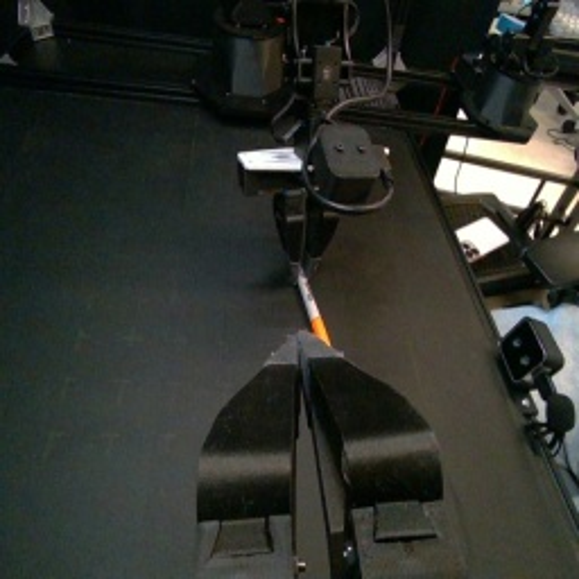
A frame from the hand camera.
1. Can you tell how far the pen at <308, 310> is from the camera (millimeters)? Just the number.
424
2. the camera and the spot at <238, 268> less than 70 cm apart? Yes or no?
yes
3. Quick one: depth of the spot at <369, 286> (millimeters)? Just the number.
472
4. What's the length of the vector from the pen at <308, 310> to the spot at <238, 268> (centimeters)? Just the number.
10.2
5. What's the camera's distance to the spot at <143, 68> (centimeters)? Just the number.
71.0
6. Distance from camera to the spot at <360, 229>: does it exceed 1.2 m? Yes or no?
no
